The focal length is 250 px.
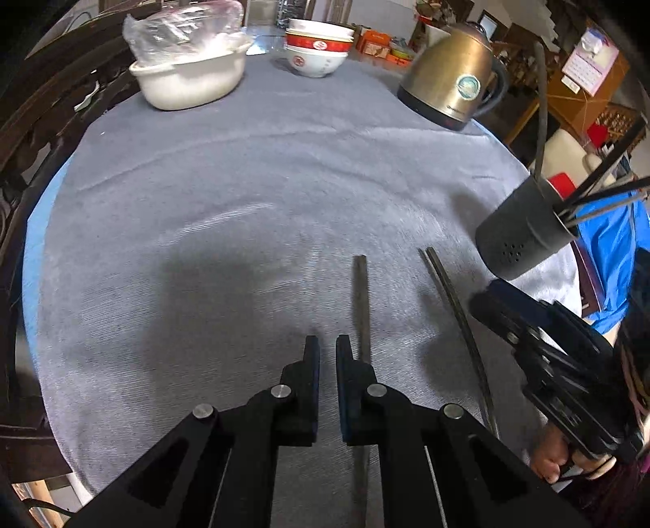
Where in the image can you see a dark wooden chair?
[41,102]

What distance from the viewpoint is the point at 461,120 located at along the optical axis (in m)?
0.339

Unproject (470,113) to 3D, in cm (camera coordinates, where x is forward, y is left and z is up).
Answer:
(32.8, -27.2, 30.7)

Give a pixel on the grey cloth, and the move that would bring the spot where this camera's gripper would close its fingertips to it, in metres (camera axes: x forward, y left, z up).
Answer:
(244,183), offset (0.070, 0.070, 0.118)

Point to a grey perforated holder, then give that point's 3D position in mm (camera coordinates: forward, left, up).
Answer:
(524, 232), at (168, -180, 41)

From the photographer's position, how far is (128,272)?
145mm

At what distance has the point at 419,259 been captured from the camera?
20.2 cm

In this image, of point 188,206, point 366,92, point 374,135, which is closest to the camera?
point 188,206

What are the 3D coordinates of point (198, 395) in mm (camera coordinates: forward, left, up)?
(125, 76, -71)

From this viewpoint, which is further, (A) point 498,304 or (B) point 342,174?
(B) point 342,174

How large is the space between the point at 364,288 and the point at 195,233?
5.29 inches

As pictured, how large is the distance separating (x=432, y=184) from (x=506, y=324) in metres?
0.193

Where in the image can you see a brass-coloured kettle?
[451,77]

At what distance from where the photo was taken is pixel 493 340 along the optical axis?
18.4 cm

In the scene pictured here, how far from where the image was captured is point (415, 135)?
1.004 ft

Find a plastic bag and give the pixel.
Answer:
(179, 36)

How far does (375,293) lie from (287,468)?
13.4 centimetres

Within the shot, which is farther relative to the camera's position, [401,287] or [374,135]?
[374,135]

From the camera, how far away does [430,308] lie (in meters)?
0.183

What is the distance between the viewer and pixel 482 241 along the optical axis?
0.223m

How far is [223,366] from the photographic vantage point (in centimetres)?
13.7

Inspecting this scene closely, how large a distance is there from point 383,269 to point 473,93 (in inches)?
15.31
